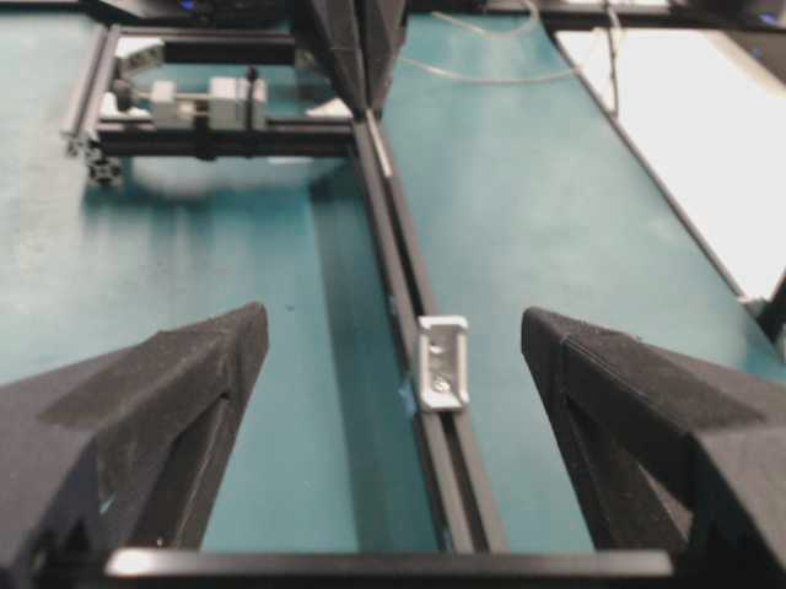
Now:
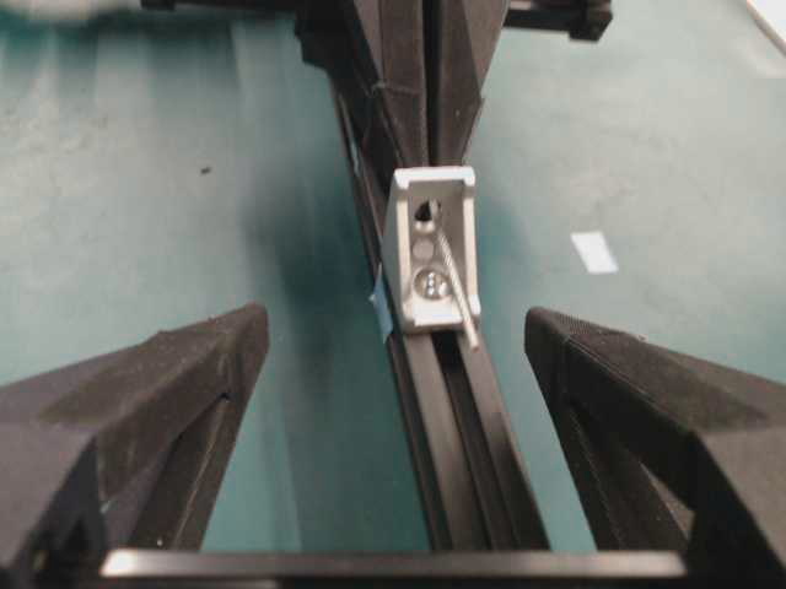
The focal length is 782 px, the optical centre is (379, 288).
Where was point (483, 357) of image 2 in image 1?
[469, 430]
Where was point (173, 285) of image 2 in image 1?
[272, 380]
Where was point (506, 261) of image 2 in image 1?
[487, 372]
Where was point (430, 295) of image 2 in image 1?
[439, 390]
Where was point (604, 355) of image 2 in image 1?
on the gripper
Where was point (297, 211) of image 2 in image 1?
[350, 334]
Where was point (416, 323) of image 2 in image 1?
[430, 405]
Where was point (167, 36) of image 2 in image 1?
[257, 208]
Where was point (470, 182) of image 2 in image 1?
[464, 326]
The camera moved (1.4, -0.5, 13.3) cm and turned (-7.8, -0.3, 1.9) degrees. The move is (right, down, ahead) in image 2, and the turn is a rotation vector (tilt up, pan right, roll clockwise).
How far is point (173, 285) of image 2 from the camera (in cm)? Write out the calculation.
In image 1: (272, 380)
Lens distortion: small
With the camera's turn undone = (272, 380) rotated by (7.8, 0.3, -1.9) degrees = (278, 277)
Shift in x = 278 - 173 = 105 px
Pixels from centre = 278 - 379 = -101 px
Depth = (focal length × move right - pixels from centre × move ahead) / shift = (782 × 1.4 - (-101) × 13.3) / 105 = (1094.8 - (-1343.3)) / 105 = 2438.1 / 105 = 23.2 cm
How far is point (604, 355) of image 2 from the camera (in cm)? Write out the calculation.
In image 1: it moves with the camera, so can't triangulate
Depth ≈ 12.3 cm
